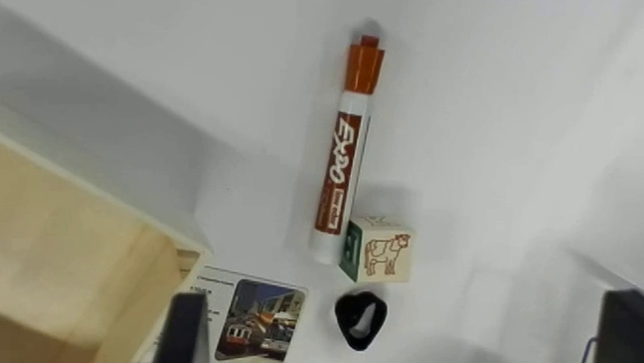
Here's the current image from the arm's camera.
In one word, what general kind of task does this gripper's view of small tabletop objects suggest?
Manipulation

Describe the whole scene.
A white surface seen from above holds an Expo marker with an orange-brown cap, a small block with a cow printed on it, and a small black rounded object with a grey center. A light wooden box or tray is on the left, with a printed card showing a street picture beside it. Dark, blurry shapes, probably gripper fingers, show at the lower left and right edges.

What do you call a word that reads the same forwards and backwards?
It is called a palindrome.

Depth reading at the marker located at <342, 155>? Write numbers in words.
Thirty-eight centimetres

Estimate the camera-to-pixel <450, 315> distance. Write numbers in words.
Forty-five centimetres

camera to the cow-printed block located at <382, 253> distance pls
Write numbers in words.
Thirty-nine centimetres

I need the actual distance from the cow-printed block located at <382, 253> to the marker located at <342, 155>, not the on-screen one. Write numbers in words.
Six centimetres

